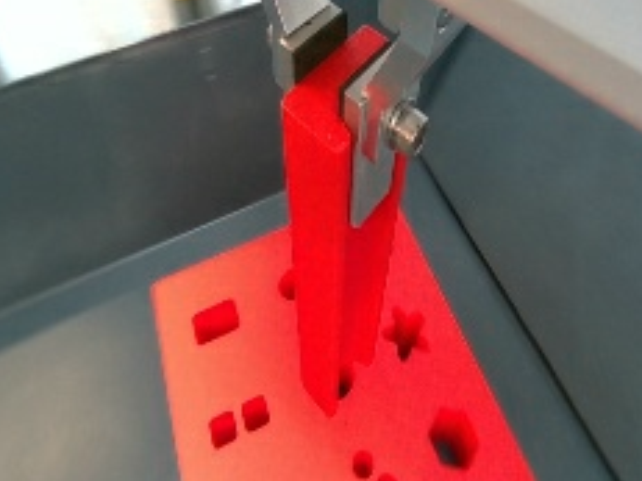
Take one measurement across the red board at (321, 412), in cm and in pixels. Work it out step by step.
Real span ≈ 22.6 cm
Edge pixels: (182, 479), (465, 344)
Span in pixels = √((465 - 182)² + (479 - 344)²) = 314 px
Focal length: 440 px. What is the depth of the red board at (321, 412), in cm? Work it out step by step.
Depth = focal length · real span / span in pixels = 440 · 22.6 / 314 = 31.7 cm
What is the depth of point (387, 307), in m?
0.359
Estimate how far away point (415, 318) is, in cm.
36.0
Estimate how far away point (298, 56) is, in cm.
12.5
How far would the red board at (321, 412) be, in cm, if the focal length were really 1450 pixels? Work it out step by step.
Depth = focal length · real span / span in pixels = 1450 · 22.6 / 314 = 104.4 cm
